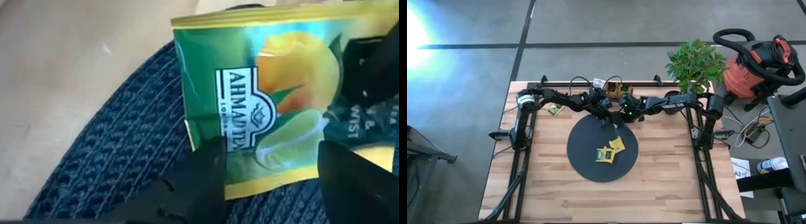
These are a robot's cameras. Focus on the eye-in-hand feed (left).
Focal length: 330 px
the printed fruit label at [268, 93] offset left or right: left by 0.1 in
